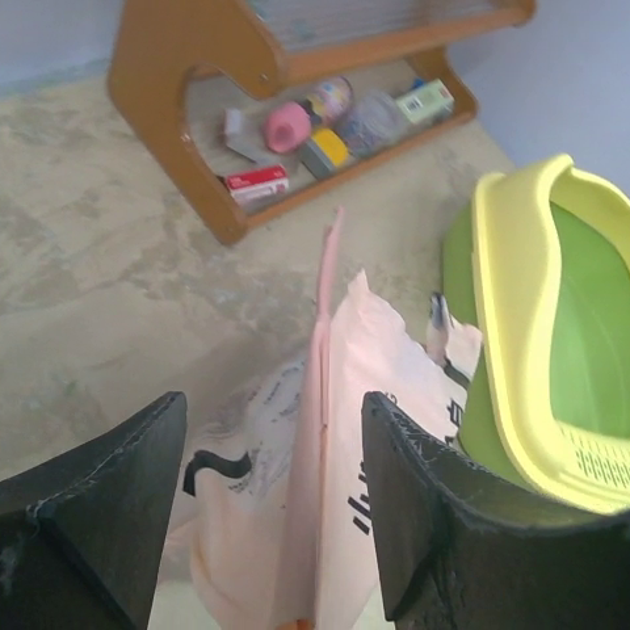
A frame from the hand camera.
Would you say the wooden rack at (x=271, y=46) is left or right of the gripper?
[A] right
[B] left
B
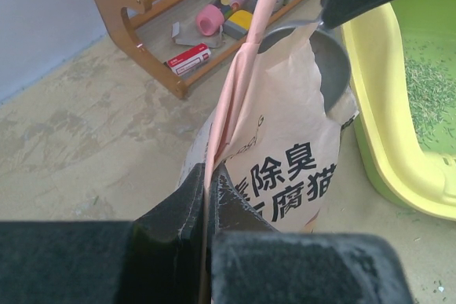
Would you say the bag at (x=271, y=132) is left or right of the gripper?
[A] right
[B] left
A
